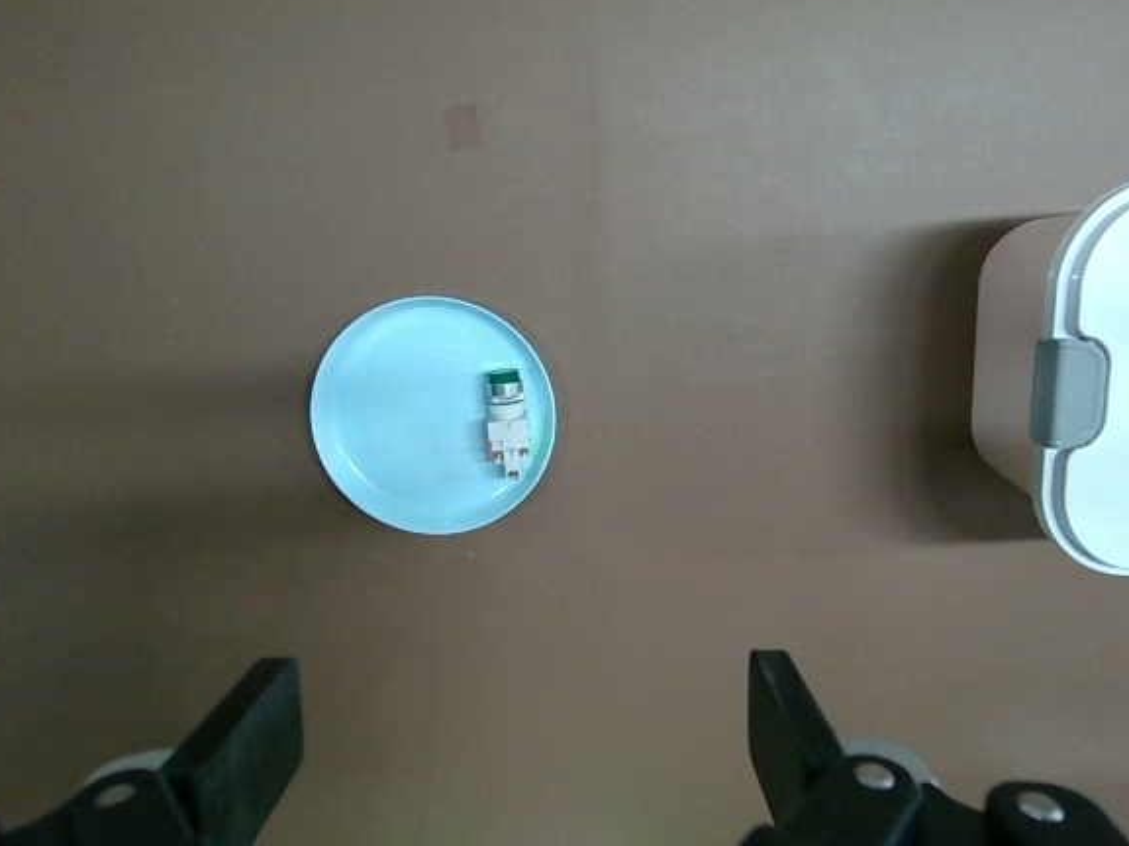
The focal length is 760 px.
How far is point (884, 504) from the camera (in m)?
0.61
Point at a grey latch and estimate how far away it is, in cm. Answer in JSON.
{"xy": [1073, 367], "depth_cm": 43.2}
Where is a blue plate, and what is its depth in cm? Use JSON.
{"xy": [398, 410], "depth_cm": 58.2}
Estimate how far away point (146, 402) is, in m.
0.58
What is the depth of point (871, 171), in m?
0.56
